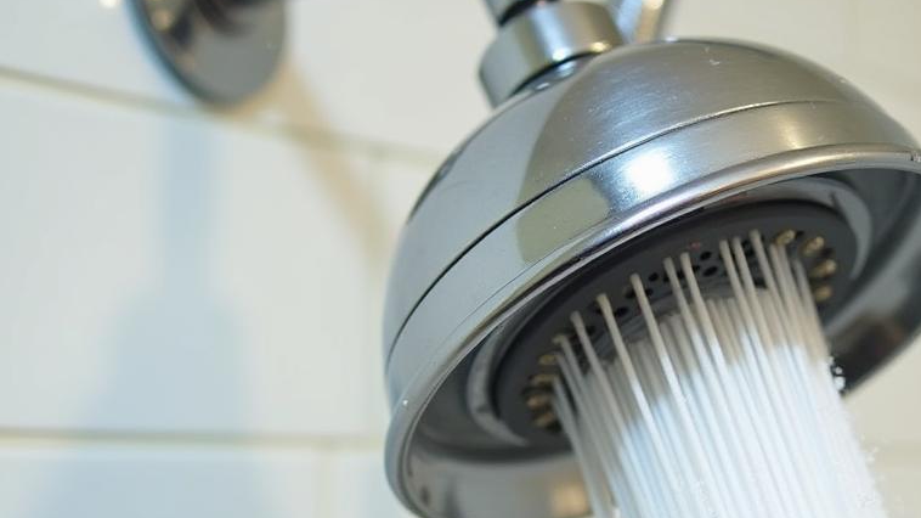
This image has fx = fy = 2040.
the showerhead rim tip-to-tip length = 13.3 centimeters
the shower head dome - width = 12.6 centimeters
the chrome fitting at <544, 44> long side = 3.4 centimeters
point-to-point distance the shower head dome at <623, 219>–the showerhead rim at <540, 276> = 2.1 centimeters
